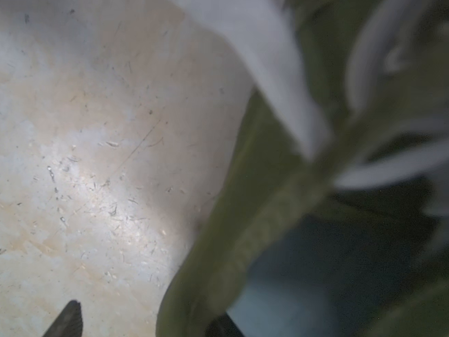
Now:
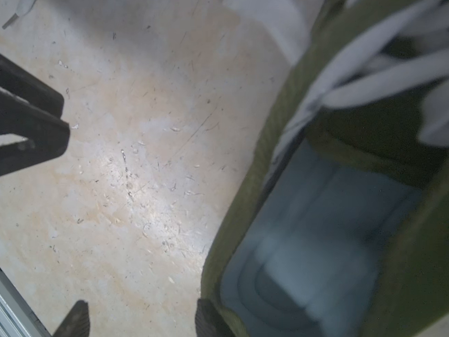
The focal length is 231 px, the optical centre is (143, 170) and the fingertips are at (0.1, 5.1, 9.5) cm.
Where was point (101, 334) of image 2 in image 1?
out of view
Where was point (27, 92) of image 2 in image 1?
out of view
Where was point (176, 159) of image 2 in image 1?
[115, 179]
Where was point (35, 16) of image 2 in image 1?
out of view
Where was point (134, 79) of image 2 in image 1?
[58, 78]
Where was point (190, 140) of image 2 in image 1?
[130, 157]
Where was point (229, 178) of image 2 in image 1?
[176, 202]
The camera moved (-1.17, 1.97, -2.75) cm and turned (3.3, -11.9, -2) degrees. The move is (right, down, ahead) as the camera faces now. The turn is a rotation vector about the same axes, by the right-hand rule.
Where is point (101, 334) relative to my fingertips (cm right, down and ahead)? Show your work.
In image 1: out of view, so can't triangulate
Depth ≈ 23.4 cm
Right of the camera ≈ -4.3 cm
Down from the camera ≈ 15.4 cm
Offset = (right, down, depth) - fingertips = (-4.3, 15.4, 23.4) - (0.1, 5.1, 9.5) = (-4.4, 10.3, 13.9) cm
Would closing now pinch that exact spot? no
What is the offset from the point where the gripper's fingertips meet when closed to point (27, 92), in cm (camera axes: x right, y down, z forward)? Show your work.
In image 1: out of view, so can't triangulate
Depth ≈ 9.6 cm
Right of the camera ≈ -4.8 cm
Down from the camera ≈ -3.0 cm
Offset = (right, down, depth) - fingertips = (-4.8, -3.0, 9.6) - (0.1, 5.1, 9.5) = (-4.9, -8.1, 0.1) cm
Would closing now pinch that exact spot? no
